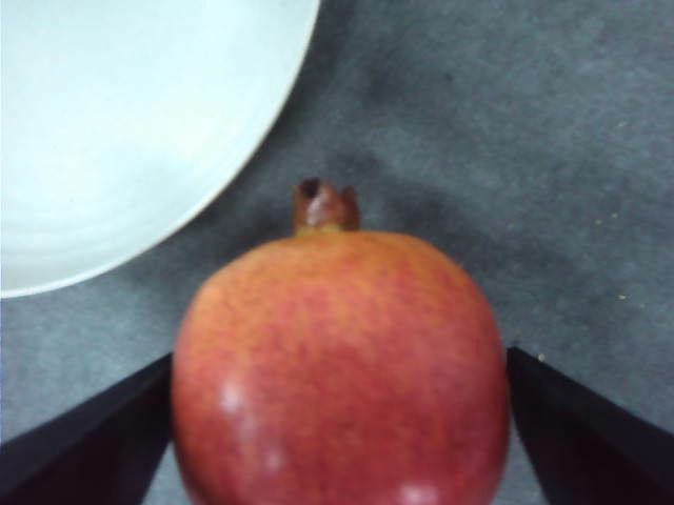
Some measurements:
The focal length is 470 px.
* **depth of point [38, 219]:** 149 millimetres
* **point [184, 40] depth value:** 150 millimetres
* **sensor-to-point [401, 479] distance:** 75 millimetres
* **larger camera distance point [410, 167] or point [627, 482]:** point [410, 167]
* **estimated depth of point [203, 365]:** 83 millimetres
